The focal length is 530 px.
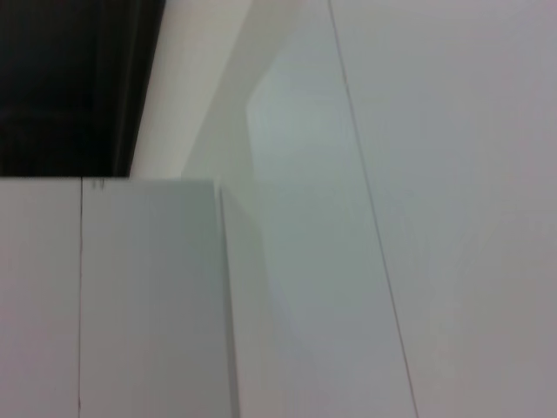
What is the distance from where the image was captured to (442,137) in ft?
1.791

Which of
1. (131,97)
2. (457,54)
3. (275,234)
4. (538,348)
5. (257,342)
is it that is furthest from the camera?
(131,97)

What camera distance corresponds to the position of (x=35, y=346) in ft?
4.020

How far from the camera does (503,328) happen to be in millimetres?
476

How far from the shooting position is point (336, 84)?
2.424ft

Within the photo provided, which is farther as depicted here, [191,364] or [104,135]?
[104,135]

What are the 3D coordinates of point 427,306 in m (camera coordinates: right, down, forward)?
(0.154, 0.103, 0.568)

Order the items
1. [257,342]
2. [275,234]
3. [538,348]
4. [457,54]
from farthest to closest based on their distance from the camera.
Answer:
[257,342] > [275,234] > [457,54] > [538,348]

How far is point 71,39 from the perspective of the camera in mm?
2777

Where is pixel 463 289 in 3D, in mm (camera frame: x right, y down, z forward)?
(176, 77, 520)

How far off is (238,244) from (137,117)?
1505 millimetres

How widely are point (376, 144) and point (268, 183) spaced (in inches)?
13.30

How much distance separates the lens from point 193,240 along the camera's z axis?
4.469ft

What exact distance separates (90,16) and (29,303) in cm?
187.1

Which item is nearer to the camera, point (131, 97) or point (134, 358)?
point (134, 358)

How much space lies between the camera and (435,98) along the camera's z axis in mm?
555

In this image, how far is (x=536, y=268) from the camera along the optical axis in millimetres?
445

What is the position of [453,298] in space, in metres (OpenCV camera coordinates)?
(0.170, 0.088, 0.532)

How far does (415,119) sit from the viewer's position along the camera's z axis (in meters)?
0.583

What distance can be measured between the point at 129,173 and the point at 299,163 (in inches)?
87.85

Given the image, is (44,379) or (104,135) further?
(104,135)

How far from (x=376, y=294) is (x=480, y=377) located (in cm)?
17.8

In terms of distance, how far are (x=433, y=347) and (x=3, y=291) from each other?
107.1 cm
